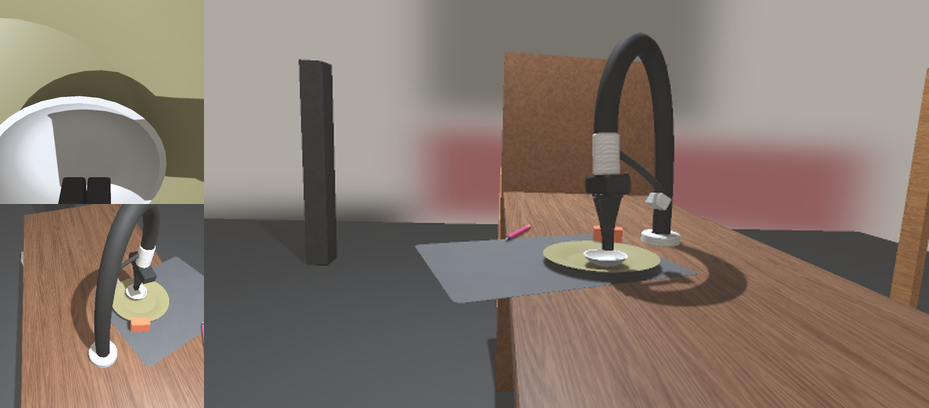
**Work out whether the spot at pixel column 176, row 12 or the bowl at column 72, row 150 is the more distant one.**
bowl at column 72, row 150

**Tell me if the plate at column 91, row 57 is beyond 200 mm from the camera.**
nope

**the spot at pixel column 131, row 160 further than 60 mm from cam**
yep

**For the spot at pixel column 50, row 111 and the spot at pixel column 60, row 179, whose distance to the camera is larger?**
spot at pixel column 60, row 179

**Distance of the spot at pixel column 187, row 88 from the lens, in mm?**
116

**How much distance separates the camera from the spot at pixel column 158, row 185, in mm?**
126

